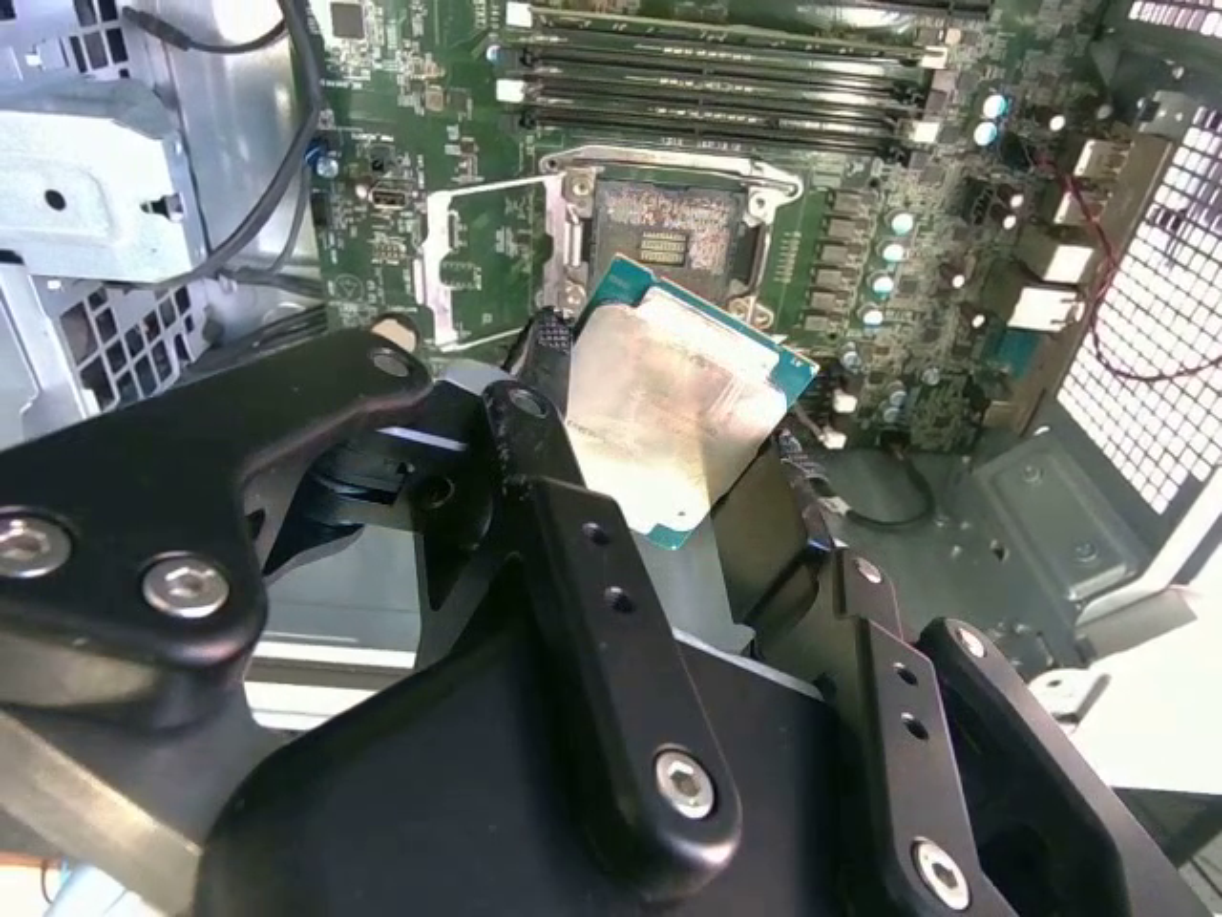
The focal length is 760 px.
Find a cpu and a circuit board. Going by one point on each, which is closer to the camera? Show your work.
Cpu: at (661, 440), depth ≈ 14.6 cm
Circuit board: at (917, 117), depth ≈ 27.2 cm
Comparison: 14.6 < 27.2
Answer: cpu
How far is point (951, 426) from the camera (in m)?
0.358
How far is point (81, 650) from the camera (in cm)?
5.5
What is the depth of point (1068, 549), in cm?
26.3
